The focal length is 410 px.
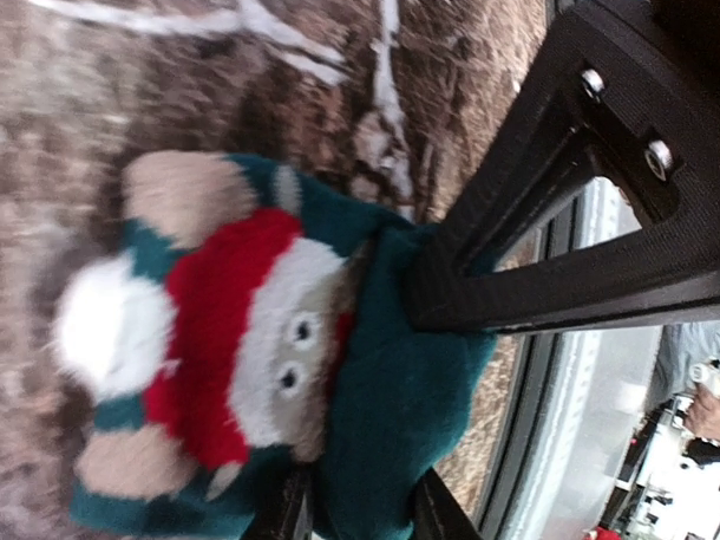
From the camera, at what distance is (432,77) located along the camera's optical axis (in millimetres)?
110

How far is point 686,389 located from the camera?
70.8 centimetres

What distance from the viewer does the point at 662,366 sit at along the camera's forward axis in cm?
73.0

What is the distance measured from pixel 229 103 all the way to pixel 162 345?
0.048m

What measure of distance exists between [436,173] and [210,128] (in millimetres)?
67

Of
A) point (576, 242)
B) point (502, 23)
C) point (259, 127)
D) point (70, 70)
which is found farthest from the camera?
point (576, 242)

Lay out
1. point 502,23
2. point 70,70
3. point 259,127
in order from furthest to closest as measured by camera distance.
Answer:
point 502,23
point 259,127
point 70,70

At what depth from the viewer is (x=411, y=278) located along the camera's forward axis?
94 millimetres

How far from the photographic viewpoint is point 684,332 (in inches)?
27.51

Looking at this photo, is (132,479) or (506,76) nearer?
(132,479)

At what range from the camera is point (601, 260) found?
62 millimetres

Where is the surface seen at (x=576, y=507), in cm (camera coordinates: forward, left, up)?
(32.7, -22.4, -24.3)

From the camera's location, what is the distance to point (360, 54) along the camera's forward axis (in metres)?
0.092

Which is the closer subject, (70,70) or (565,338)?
(70,70)

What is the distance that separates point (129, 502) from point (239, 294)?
49 millimetres

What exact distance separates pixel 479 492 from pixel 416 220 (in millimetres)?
138

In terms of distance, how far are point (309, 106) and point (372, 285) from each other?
0.043m

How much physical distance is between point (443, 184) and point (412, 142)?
0.018 m

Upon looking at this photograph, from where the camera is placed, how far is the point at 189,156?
0.068 m

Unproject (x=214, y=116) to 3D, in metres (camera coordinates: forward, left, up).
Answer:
(0.072, 0.028, 0.030)

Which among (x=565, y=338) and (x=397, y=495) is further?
(x=565, y=338)

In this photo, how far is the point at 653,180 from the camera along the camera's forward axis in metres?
0.066

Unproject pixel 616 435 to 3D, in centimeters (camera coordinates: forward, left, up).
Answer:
(38.4, -30.2, -19.3)
